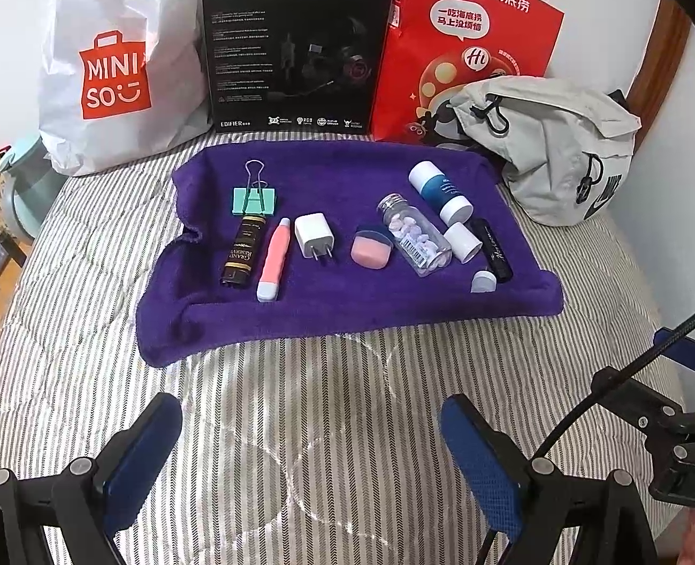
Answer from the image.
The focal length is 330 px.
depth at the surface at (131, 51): 216 millimetres.
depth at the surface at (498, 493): 67 millimetres.
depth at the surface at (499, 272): 307 millimetres.
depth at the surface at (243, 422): 211 millimetres.
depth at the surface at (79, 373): 203 millimetres.
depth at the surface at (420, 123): 394 millimetres.
